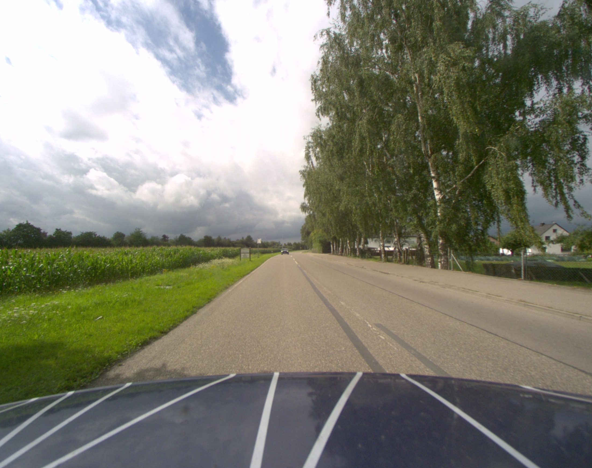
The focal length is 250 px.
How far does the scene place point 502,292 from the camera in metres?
7.96

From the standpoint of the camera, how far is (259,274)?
585 inches

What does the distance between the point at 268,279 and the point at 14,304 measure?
9.09 meters

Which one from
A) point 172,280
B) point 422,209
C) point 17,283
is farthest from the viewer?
point 422,209

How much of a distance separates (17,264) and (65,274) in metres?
2.55

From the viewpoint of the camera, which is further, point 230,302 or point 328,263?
point 328,263

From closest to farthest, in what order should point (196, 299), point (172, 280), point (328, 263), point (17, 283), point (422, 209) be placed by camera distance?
1. point (196, 299)
2. point (17, 283)
3. point (172, 280)
4. point (422, 209)
5. point (328, 263)

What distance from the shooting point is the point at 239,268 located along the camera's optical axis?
762 inches

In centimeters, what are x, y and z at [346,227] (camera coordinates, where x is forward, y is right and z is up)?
(2889, 566, 66)

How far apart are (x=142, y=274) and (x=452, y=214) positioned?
17258mm

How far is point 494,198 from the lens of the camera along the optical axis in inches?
400

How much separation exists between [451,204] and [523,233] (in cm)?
466

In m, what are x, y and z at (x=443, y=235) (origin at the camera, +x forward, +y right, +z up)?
(13.31, 7.50, -0.14)

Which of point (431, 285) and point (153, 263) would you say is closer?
point (431, 285)

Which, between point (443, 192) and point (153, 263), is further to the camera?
point (153, 263)

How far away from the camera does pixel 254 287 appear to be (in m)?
10.3

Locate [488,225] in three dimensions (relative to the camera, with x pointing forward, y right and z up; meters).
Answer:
(12.43, 8.99, 0.36)

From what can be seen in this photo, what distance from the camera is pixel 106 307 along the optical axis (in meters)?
5.77

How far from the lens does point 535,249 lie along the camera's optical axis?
940 cm

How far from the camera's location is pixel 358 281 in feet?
37.5

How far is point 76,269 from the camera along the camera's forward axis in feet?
32.3

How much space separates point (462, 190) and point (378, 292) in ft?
19.6

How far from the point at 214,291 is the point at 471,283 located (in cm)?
963
